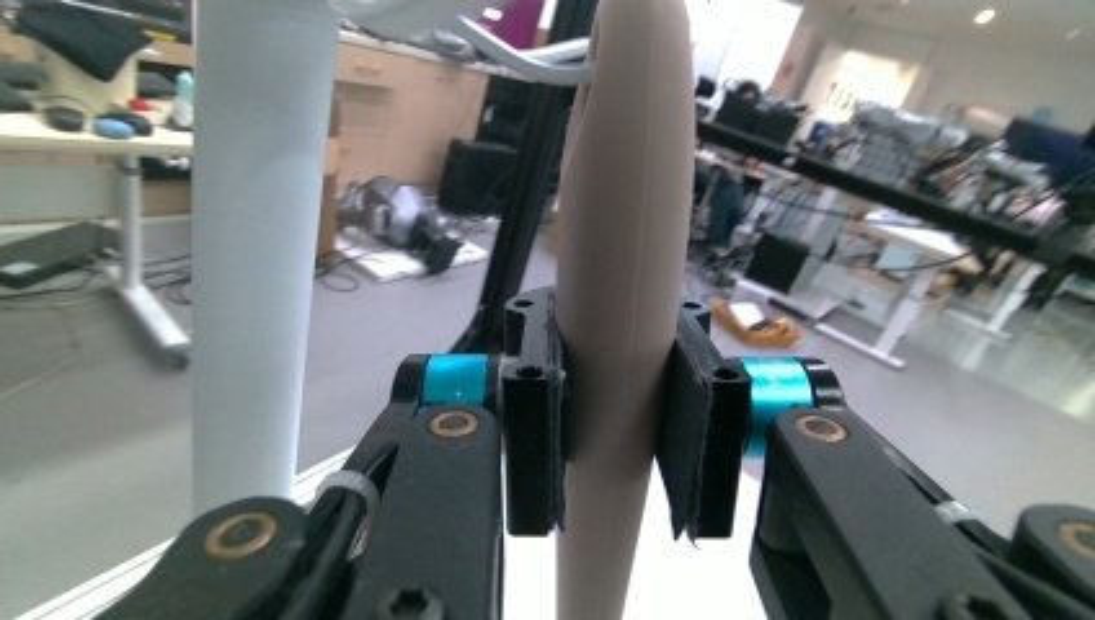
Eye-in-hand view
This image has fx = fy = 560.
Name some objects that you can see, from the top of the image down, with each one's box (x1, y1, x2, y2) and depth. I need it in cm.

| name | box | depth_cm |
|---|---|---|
| black metal bar | [452, 0, 597, 354] | 139.8 |
| wooden cabinet | [336, 44, 488, 191] | 295.9 |
| black computer monitor | [715, 90, 759, 134] | 365.5 |
| black computer mouse | [41, 106, 85, 132] | 111.7 |
| black computer mouse | [96, 111, 152, 137] | 120.8 |
| white desk | [0, 114, 194, 362] | 106.7 |
| black metal bar | [697, 121, 1095, 276] | 89.8 |
| black computer monitor | [439, 140, 517, 217] | 325.7 |
| white desk | [816, 217, 968, 369] | 284.1 |

